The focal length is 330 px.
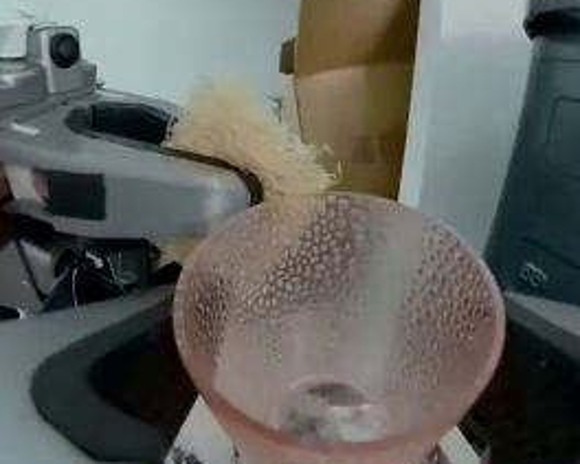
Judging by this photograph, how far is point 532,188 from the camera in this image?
47.7 centimetres

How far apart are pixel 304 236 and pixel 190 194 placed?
42 mm

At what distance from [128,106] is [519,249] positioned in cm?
62.3

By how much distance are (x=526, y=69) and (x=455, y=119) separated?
0.25 meters

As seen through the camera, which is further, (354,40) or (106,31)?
(106,31)

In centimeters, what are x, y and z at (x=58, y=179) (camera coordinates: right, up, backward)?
(-8.0, 1.4, -10.5)

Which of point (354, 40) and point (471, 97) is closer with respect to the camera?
point (471, 97)

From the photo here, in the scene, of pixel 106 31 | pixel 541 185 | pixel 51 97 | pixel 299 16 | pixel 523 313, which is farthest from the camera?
pixel 106 31

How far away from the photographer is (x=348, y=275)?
4.64 inches

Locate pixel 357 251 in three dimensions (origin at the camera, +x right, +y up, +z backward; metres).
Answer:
(0.023, -0.007, -0.115)

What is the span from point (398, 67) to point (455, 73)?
0.25 meters

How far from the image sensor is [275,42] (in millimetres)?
2821

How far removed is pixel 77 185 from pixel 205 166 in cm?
4.5

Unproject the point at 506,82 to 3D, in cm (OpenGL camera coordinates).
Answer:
(51.5, 33.3, -62.4)

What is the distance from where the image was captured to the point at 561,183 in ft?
1.37

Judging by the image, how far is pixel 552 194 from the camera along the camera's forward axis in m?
0.44

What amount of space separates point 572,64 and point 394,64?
1.730 ft

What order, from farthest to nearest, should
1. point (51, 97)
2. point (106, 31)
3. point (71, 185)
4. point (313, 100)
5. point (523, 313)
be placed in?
point (106, 31) → point (313, 100) → point (51, 97) → point (71, 185) → point (523, 313)

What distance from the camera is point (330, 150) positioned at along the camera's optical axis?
2.856 ft

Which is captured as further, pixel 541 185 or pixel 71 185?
pixel 541 185

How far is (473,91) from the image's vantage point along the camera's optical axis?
0.62 m

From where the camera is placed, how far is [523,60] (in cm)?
60.3

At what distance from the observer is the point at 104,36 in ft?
8.29
